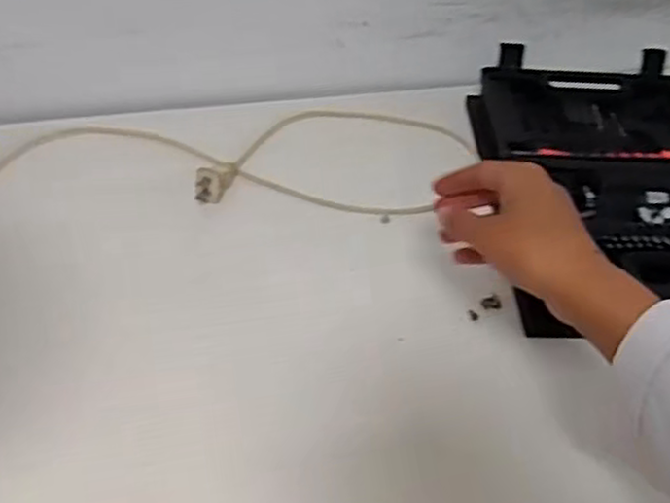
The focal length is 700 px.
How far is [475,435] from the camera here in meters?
0.407

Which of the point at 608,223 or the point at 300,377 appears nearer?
the point at 300,377

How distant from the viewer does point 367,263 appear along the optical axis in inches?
20.89

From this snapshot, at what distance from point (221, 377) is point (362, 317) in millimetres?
105

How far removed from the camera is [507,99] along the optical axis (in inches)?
26.26

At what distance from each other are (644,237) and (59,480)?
0.419 m

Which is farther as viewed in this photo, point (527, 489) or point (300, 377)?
point (300, 377)

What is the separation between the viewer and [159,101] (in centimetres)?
75.2

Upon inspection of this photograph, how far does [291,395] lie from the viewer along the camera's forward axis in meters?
0.432

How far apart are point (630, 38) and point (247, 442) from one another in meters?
0.573

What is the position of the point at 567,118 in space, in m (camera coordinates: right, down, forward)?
(0.222, -0.126, 0.672)

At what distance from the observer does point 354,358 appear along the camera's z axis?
456mm

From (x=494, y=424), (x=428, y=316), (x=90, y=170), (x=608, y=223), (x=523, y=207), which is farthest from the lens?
(x=90, y=170)

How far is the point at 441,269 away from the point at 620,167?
19.3cm

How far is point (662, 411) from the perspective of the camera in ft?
1.005

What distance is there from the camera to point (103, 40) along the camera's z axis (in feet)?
2.341

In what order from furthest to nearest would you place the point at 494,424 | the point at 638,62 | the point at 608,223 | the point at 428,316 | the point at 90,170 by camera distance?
the point at 638,62
the point at 90,170
the point at 608,223
the point at 428,316
the point at 494,424

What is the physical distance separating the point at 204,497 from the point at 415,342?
0.170 metres

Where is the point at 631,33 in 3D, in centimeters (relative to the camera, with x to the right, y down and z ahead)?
(30.3, -22.1, 72.1)

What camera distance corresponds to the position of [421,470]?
0.387 meters

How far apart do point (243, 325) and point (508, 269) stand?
195 millimetres

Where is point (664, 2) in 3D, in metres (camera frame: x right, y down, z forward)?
(0.356, -0.267, 0.763)

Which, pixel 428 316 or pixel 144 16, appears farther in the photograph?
pixel 144 16
